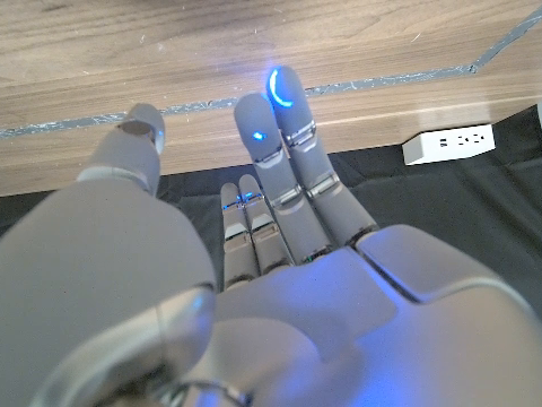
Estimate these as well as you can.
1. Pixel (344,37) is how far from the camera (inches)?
about 8.3 inches
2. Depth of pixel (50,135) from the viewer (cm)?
about 30.2 centimetres
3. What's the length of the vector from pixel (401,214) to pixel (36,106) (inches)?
about 23.1 inches
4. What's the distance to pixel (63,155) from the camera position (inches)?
about 14.5 inches
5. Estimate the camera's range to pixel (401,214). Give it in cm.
about 53.3 centimetres
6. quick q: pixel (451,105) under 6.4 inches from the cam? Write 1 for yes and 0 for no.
0
